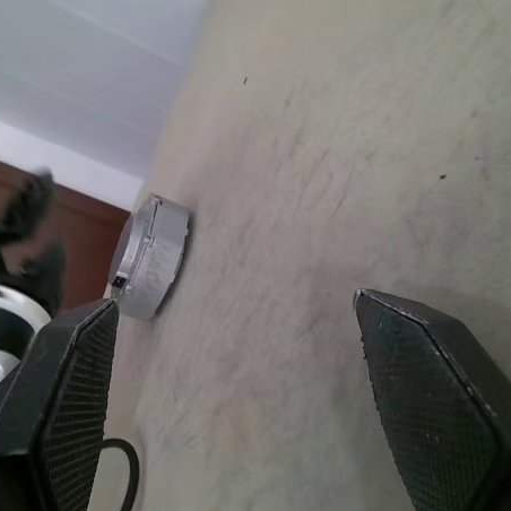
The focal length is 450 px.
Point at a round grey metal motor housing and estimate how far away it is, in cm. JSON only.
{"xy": [150, 248], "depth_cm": 28.2}
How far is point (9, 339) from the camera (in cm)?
24.8
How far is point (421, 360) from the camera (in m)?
0.073
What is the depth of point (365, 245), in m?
0.119
